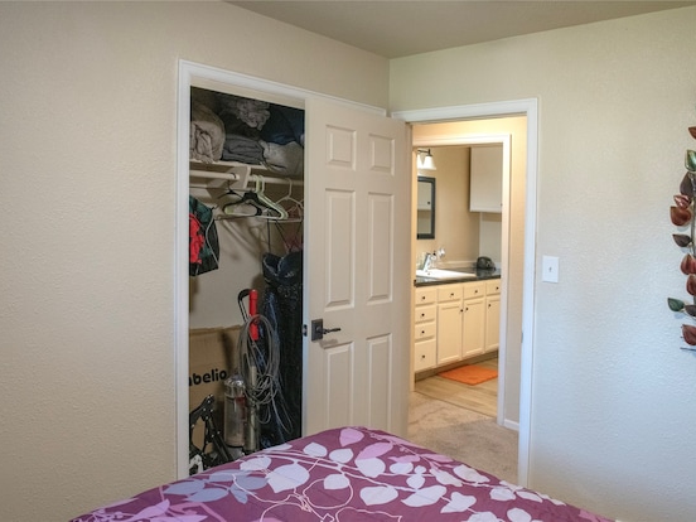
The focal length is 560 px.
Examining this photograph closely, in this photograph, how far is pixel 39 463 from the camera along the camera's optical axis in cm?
203

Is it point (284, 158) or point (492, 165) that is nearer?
point (284, 158)

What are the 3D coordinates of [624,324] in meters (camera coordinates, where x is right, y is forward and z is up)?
(1.29, 2.66, -0.30)

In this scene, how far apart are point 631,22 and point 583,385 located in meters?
1.72

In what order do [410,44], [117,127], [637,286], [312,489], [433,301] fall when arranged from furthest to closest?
1. [433,301]
2. [410,44]
3. [637,286]
4. [117,127]
5. [312,489]

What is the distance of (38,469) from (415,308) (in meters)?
3.32

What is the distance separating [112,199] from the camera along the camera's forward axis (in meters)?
2.19

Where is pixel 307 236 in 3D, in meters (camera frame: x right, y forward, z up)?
(-0.20, 2.75, 0.12)

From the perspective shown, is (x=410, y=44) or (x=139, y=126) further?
(x=410, y=44)

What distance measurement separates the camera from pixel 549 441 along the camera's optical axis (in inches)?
114

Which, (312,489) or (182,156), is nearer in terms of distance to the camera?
(312,489)

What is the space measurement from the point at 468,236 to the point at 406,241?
10.3ft

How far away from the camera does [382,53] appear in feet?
10.8

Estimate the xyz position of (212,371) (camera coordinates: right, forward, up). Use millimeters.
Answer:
(-770, 3167, -626)

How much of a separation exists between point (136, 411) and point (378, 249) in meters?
1.54

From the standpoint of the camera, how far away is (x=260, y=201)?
300cm

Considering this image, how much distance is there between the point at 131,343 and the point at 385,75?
216 centimetres

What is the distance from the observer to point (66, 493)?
2.10 meters

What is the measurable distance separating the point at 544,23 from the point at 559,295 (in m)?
1.33

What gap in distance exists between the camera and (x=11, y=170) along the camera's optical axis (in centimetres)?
192

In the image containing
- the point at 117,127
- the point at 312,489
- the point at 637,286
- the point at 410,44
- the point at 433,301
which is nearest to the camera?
the point at 312,489

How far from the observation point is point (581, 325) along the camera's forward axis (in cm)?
278

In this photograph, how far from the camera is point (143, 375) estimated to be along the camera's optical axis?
2.32m
